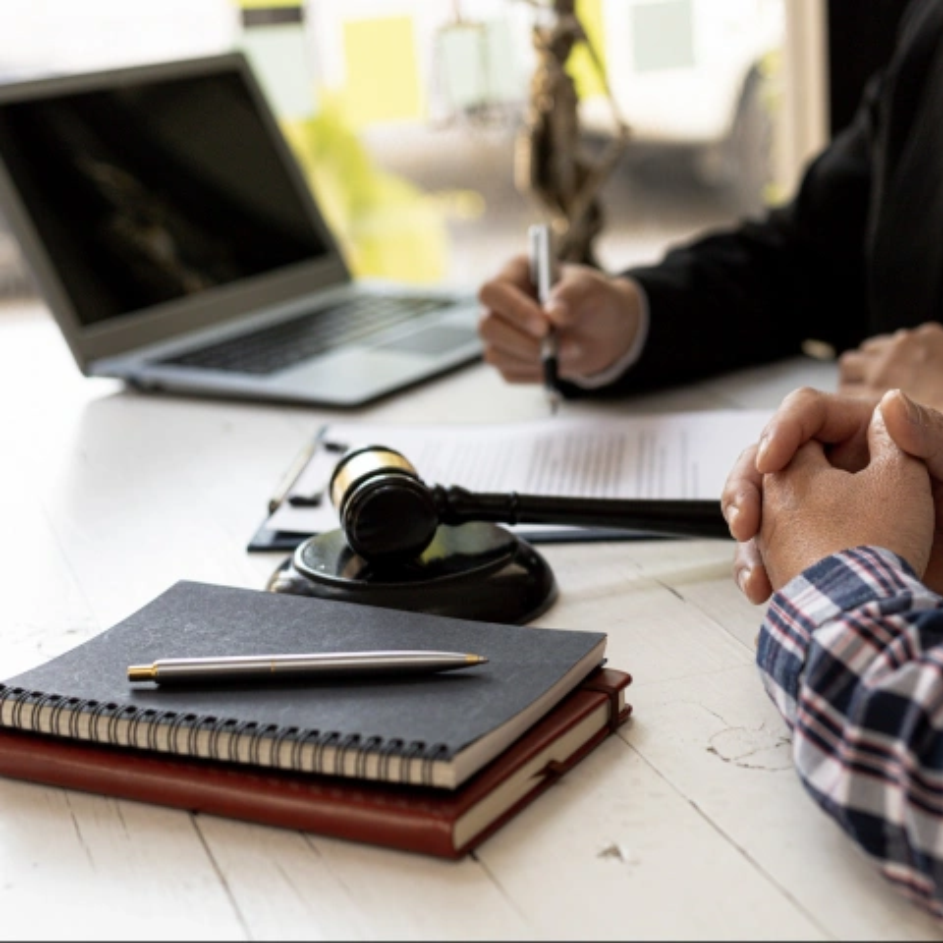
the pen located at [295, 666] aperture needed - 0.008 meters
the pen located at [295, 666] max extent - 0.144 meters
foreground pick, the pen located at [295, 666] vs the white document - the pen
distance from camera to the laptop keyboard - 1.427 meters
